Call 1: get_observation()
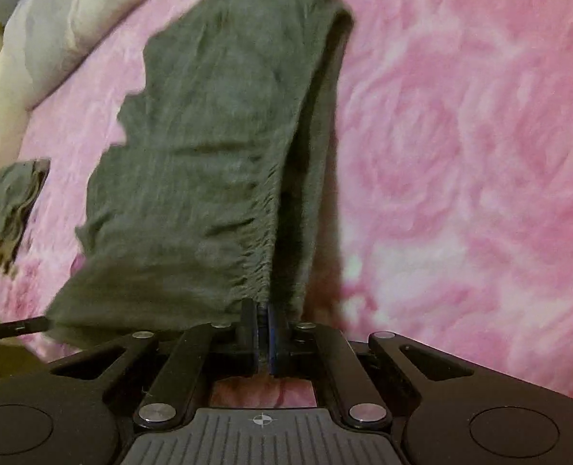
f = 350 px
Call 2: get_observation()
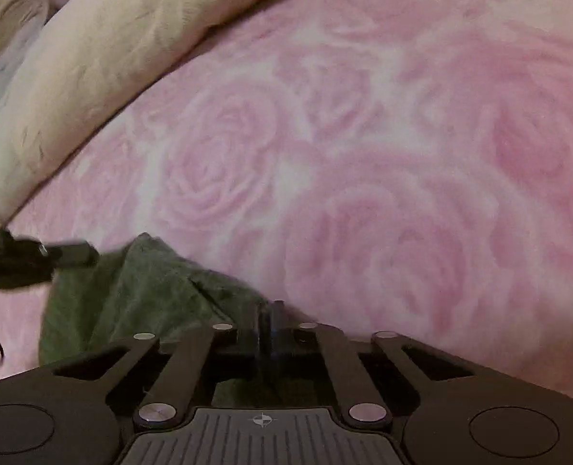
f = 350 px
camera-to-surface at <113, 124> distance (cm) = 38
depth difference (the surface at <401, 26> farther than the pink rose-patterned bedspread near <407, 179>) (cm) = 3
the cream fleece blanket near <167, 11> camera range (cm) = 28
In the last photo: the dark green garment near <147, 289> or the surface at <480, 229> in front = surface at <480, 229>
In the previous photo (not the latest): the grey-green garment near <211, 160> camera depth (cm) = 29
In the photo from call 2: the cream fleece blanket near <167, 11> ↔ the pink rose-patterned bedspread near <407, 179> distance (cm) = 27
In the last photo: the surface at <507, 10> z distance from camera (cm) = 15
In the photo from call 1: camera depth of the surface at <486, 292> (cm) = 16
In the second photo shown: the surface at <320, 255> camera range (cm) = 17
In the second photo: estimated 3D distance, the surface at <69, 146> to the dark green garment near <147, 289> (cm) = 32
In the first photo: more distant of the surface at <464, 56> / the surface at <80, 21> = surface at <80, 21>
